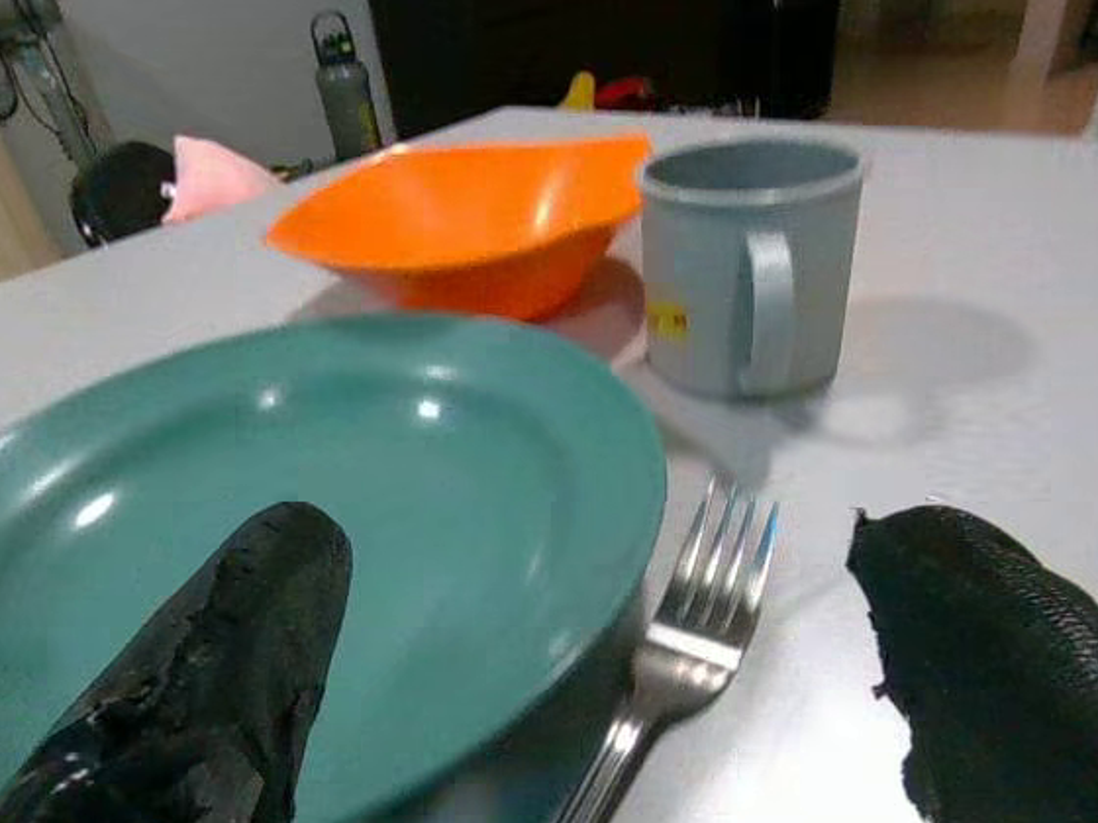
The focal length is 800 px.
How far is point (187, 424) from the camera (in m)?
0.285
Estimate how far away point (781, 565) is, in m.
0.218
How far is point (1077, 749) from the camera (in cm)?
6.3
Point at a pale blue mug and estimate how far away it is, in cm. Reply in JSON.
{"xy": [748, 220], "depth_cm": 24.4}
